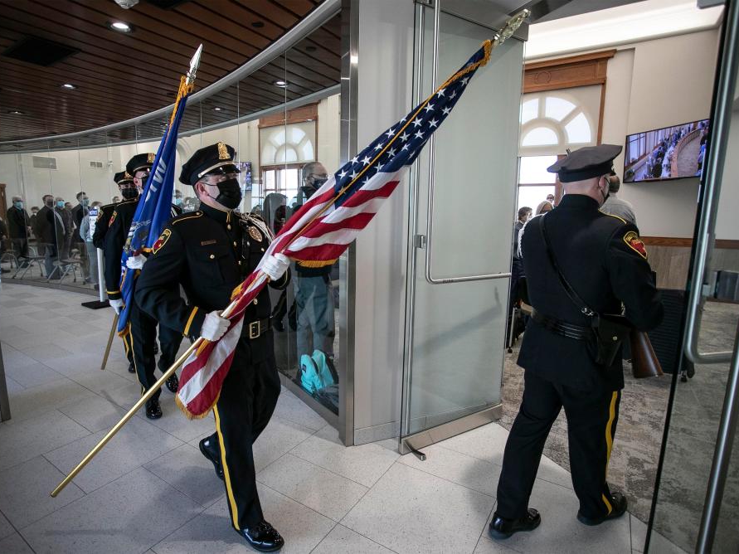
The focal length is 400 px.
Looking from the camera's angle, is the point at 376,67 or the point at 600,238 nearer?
the point at 600,238

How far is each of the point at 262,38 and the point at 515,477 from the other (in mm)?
3642

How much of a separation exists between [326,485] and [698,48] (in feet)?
26.7

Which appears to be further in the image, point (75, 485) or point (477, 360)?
point (477, 360)

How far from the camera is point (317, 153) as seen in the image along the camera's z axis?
314 cm

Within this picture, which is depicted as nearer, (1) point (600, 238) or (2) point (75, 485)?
(1) point (600, 238)

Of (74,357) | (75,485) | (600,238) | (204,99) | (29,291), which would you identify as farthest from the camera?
(29,291)

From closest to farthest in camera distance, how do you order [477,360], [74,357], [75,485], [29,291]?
[75,485], [477,360], [74,357], [29,291]

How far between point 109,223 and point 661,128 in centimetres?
775

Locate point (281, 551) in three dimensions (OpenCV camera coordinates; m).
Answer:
(-0.37, 1.16, 1.70)

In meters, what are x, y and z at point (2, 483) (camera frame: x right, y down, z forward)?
(-1.92, 1.08, 2.06)

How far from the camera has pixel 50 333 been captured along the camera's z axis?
4.67 meters

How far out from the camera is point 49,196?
7351mm

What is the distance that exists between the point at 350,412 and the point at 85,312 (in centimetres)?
518

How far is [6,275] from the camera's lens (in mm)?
8281

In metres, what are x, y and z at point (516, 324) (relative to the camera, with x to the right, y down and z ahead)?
(1.72, 0.56, 4.78)

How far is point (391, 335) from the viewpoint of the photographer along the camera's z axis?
8.35 ft

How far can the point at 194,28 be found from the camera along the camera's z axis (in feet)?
10.6

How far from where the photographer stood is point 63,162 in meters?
7.41

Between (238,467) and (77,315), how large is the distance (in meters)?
5.30

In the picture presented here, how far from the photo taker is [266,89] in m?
3.89

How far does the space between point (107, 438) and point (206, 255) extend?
77cm

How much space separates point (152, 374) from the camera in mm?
2915
